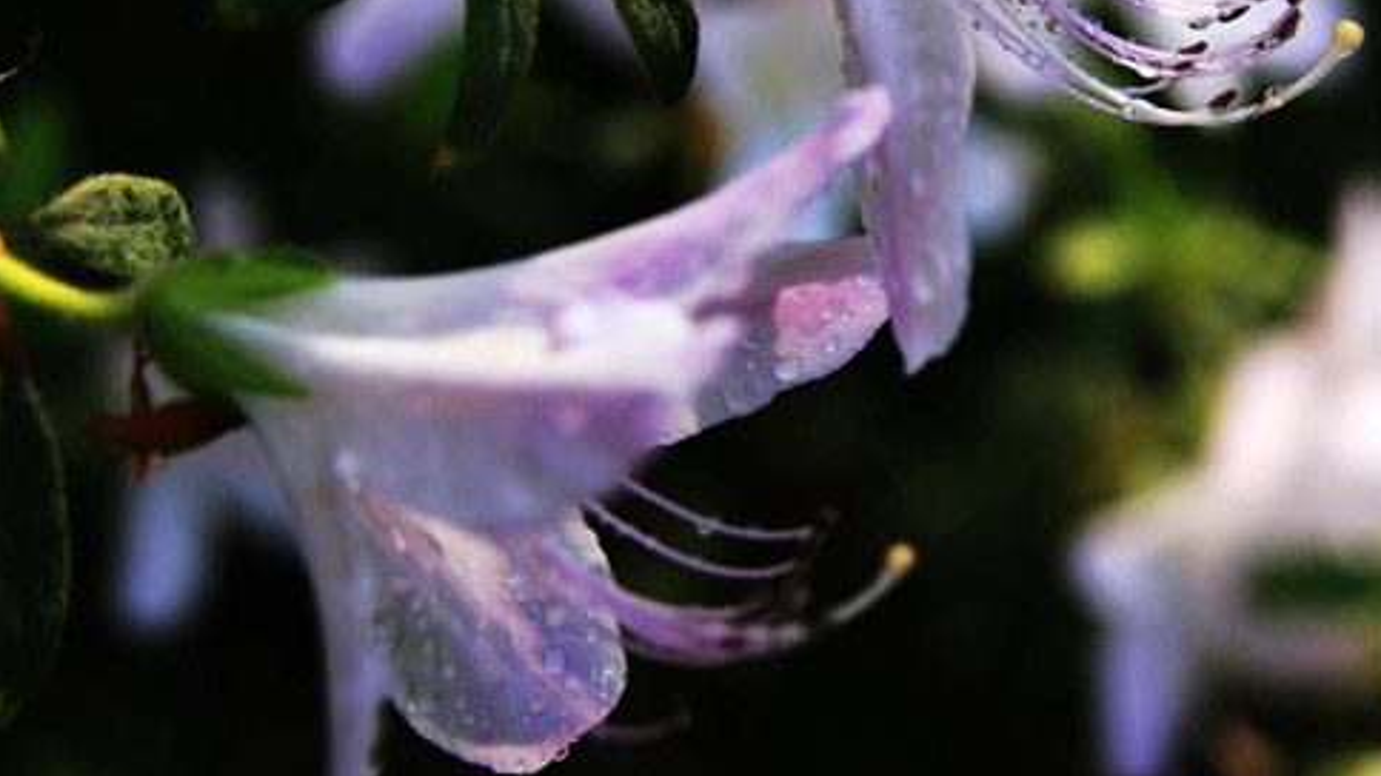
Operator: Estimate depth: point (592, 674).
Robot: roughly 24.3cm
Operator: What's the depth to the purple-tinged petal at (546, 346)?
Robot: roughly 21.8cm
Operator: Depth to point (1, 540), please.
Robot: roughly 21.6cm
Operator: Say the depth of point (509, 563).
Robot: roughly 23.7cm
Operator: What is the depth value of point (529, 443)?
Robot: roughly 21.4cm
